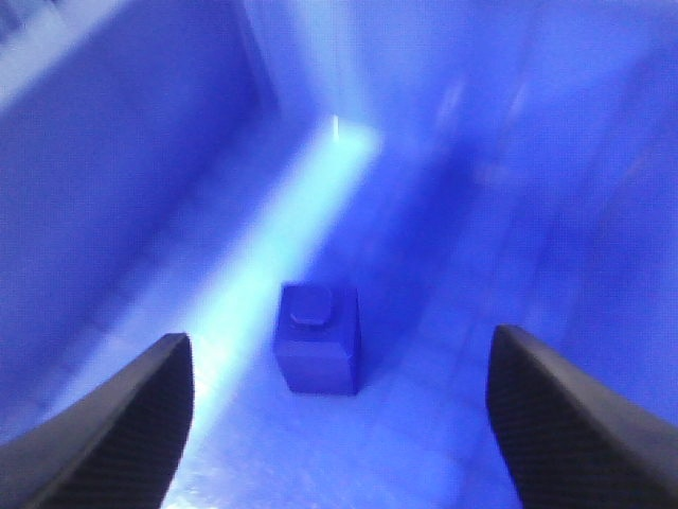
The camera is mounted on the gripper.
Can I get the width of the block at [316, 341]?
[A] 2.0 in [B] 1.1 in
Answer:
[A] 2.0 in
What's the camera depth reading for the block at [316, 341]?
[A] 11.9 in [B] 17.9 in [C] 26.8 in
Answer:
[A] 11.9 in
